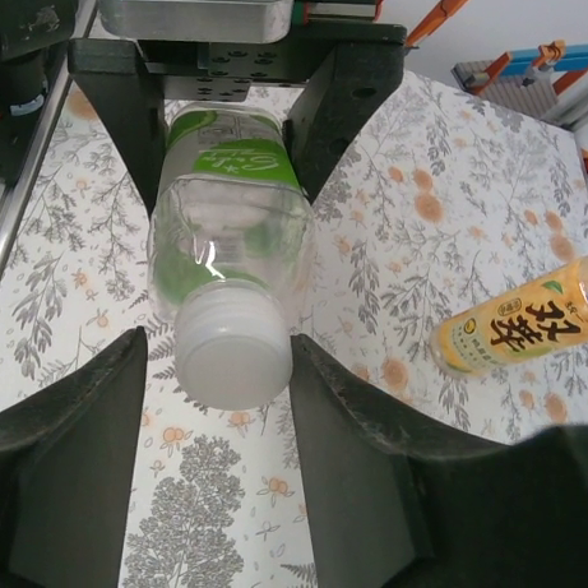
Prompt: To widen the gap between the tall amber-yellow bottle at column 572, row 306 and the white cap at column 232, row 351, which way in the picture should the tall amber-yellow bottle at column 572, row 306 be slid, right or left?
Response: right

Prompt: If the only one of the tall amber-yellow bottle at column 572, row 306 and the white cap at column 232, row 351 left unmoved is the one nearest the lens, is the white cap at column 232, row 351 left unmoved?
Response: yes

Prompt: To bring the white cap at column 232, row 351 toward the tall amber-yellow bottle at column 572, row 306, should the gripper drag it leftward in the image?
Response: no

